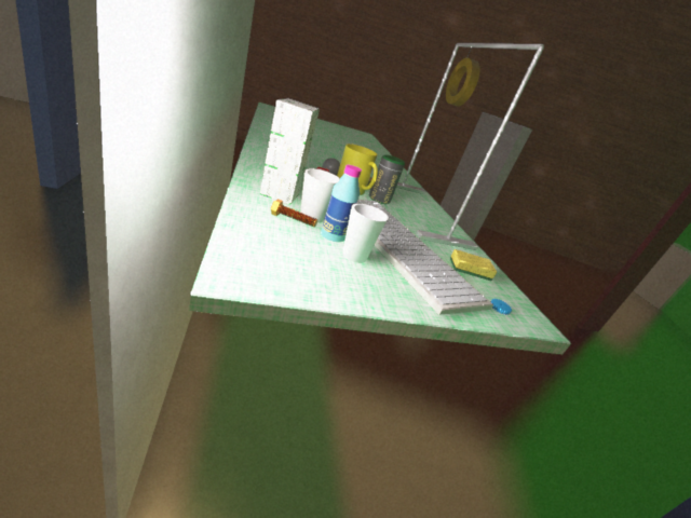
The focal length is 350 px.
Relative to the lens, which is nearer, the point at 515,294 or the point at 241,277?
the point at 241,277

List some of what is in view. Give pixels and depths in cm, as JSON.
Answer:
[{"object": "cup", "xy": [317, 193], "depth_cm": 70.4}, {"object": "bolt", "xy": [292, 214], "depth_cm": 70.6}, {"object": "can", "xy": [387, 179], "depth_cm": 94.6}]

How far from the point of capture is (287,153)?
2.417ft

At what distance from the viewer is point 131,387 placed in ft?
1.98

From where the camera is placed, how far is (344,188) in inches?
25.46

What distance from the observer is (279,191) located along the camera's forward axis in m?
0.78

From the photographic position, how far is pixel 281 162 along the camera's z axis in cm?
74.7

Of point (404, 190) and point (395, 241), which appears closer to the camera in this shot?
point (395, 241)

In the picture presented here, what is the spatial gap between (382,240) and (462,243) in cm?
25.2

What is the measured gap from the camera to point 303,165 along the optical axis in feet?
2.61

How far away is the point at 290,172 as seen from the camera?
2.473 feet

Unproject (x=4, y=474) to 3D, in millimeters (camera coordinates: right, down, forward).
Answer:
(-728, 460, 752)

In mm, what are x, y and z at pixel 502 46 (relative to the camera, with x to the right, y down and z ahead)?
(349, -471, 782)

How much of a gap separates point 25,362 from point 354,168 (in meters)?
1.06

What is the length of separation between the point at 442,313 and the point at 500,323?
120mm

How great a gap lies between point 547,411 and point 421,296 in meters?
1.19

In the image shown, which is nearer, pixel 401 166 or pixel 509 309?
pixel 509 309

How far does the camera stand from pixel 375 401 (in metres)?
1.20
